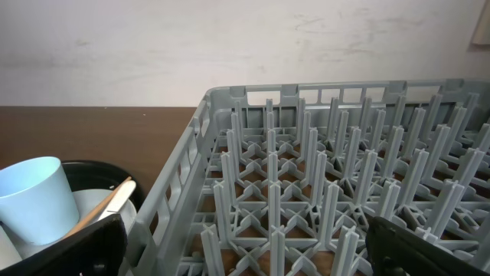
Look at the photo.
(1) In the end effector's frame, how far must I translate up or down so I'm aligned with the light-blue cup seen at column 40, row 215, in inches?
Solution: 4.6 in down
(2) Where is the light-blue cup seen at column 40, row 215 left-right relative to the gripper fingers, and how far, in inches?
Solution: 8.7 in to the left
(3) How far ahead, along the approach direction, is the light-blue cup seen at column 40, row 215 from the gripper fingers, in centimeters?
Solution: Around 13.5 cm
